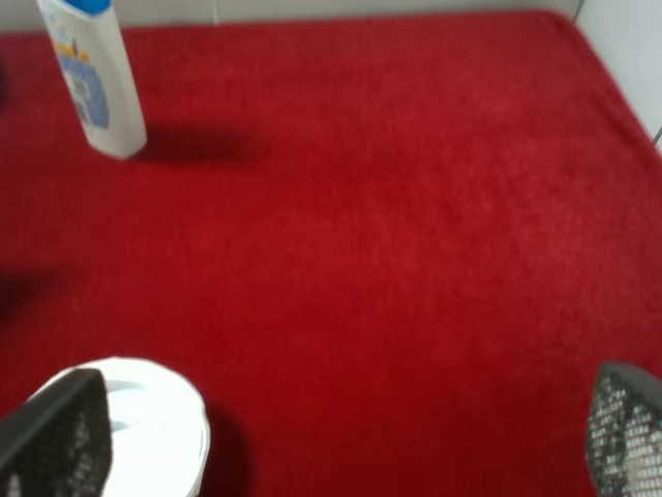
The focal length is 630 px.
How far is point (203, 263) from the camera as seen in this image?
1.444 ft

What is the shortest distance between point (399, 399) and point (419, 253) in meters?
0.114

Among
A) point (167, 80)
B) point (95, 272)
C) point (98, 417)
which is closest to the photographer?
point (98, 417)

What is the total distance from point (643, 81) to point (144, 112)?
1.440 ft

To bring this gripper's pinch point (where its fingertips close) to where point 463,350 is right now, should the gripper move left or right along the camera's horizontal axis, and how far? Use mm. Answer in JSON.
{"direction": "right", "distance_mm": 82}

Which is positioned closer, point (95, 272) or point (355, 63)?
point (95, 272)

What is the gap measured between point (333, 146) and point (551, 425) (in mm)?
267

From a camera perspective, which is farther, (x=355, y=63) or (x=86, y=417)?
(x=355, y=63)

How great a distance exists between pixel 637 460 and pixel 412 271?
33.4 cm

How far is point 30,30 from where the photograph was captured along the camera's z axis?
60.2 cm

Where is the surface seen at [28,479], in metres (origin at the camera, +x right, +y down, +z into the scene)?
(-0.046, 0.035, 0.096)

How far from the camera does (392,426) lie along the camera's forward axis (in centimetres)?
37.4

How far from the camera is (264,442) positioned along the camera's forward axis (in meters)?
0.366

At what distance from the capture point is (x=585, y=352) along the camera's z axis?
0.411 m

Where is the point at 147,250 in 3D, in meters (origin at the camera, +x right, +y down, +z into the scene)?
(-0.131, 0.000, 0.445)

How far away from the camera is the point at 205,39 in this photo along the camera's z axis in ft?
1.945

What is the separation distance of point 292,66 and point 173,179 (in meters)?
0.167

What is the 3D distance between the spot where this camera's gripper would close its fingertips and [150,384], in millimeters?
258

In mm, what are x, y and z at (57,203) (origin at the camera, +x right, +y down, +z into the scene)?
(-202, -34, 467)

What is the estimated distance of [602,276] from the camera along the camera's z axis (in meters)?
0.448

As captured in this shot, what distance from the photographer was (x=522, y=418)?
381 millimetres

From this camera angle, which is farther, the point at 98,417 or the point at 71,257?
the point at 71,257

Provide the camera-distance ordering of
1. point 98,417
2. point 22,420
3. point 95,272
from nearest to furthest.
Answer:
point 22,420, point 98,417, point 95,272

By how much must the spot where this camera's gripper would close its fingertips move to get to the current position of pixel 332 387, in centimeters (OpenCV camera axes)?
(-0.3, 5.5, 26.7)

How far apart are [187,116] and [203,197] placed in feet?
0.301

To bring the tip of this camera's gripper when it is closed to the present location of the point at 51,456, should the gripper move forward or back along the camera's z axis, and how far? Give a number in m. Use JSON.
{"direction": "back", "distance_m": 0.018}

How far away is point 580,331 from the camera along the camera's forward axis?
420 mm
